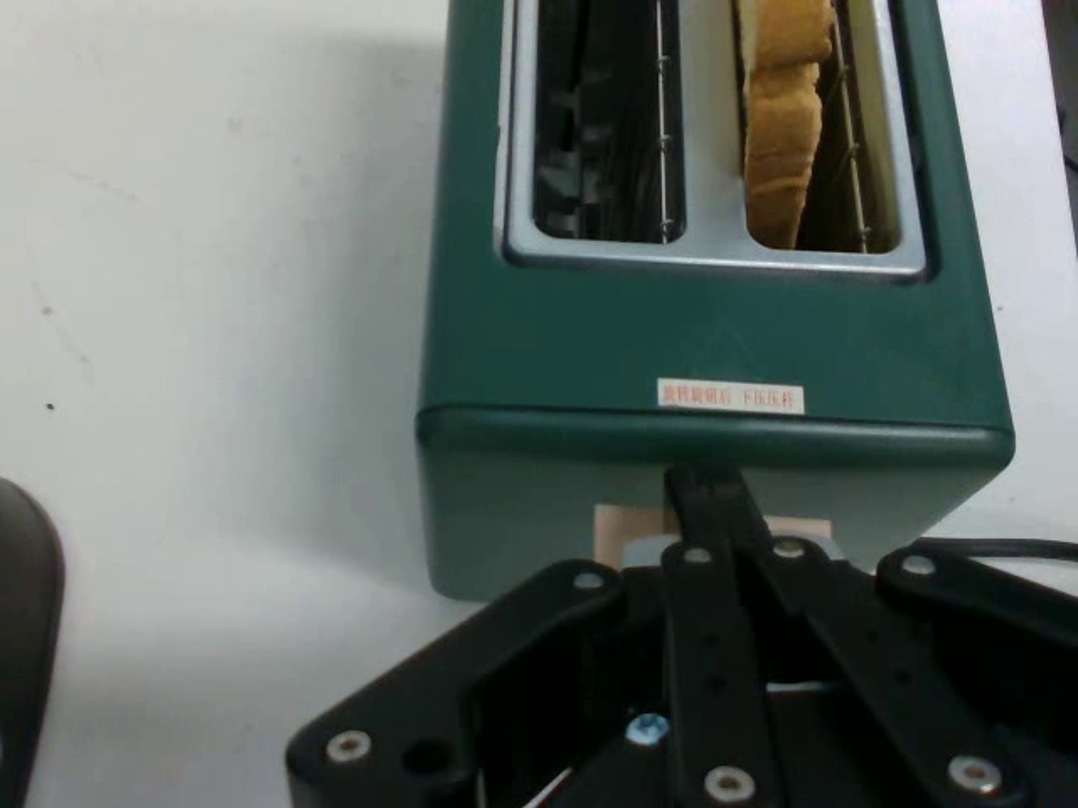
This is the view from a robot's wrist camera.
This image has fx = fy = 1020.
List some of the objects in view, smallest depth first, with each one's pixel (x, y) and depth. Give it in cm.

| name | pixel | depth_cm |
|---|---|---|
| black plastic object | [752, 667] | 11.4 |
| bread slice | [784, 42] | 20.6 |
| green toaster | [605, 313] | 21.0 |
| black plastic object | [31, 554] | 31.8 |

